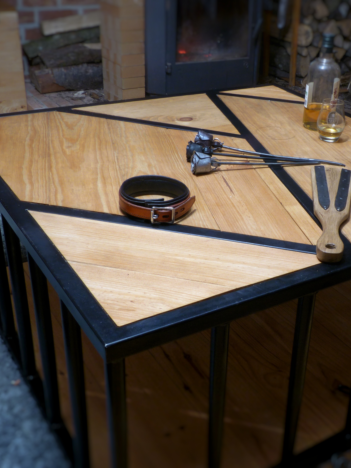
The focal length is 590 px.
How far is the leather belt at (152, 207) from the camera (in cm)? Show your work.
Opposite edges: (120, 186), (189, 209)
Real size ≈ 13.4 cm
Size in the image = √((189 - 120)² + (209 - 186)²) = 73 px
Depth = focal length × real size / size in the image = 590 × 13.4 / 73 = 108.3 cm
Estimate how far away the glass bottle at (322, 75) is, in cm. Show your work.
Opposite edges: (330, 33), (313, 130)
Real size ≈ 25.5 cm
Size in the image = √((330 - 313)² + (130 - 33)²) = 98 px
Depth = focal length × real size / size in the image = 590 × 25.5 / 98 = 153.5 cm
